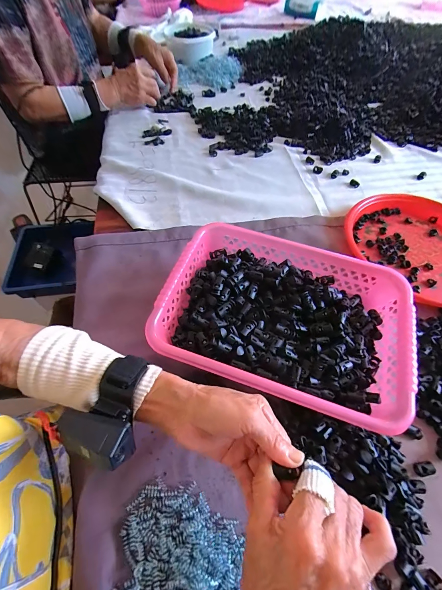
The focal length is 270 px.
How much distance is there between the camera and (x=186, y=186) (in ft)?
1.900

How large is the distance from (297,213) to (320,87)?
0.490 m

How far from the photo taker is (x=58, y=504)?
0.942 ft

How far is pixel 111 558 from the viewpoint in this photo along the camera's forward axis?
0.883 ft

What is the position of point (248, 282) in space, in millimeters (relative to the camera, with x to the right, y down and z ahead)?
(38, -17, 385)

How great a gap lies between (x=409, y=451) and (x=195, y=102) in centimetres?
89.0

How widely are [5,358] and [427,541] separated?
47.0cm

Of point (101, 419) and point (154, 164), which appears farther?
point (154, 164)

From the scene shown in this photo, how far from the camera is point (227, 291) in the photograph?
14.62 inches

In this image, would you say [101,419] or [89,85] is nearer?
[101,419]

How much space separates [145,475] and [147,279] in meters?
0.266

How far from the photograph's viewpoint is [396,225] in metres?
0.521

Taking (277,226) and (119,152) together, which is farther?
(119,152)

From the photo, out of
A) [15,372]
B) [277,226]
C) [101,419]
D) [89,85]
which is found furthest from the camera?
[89,85]

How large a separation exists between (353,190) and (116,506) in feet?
2.195

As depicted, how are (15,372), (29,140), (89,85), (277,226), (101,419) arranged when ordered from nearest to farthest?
(101,419) → (15,372) → (277,226) → (89,85) → (29,140)

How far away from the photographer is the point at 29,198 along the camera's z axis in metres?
0.872

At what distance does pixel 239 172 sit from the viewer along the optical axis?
612 millimetres

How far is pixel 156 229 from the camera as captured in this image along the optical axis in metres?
0.505

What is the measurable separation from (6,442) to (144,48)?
101.3cm

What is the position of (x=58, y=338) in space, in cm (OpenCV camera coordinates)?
(-16.8, 4.5, 28.2)

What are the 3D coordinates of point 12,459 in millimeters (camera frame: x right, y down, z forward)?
(-197, 155, 257)

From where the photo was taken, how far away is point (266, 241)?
0.406 m
